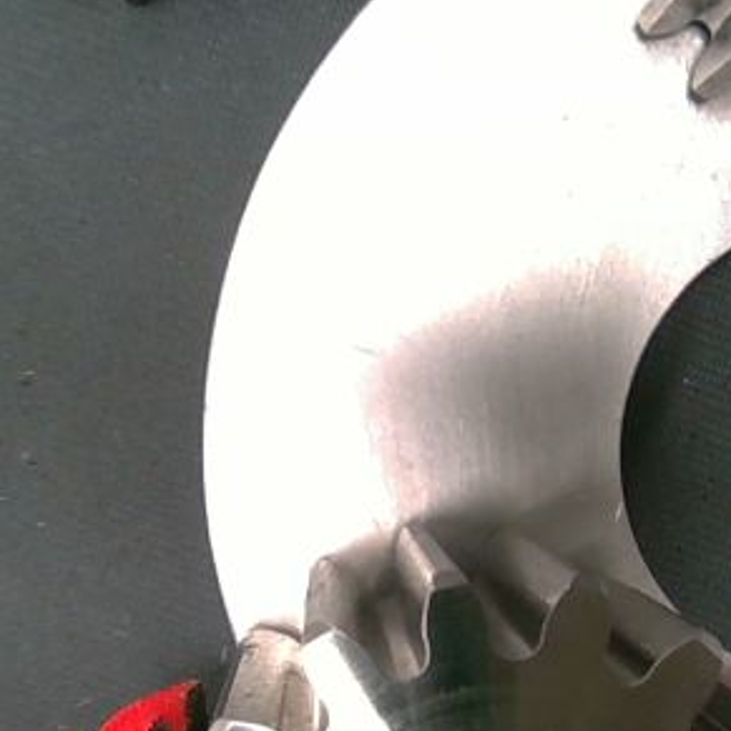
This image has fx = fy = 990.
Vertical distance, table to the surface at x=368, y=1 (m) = 0.000
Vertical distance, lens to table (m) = 0.112
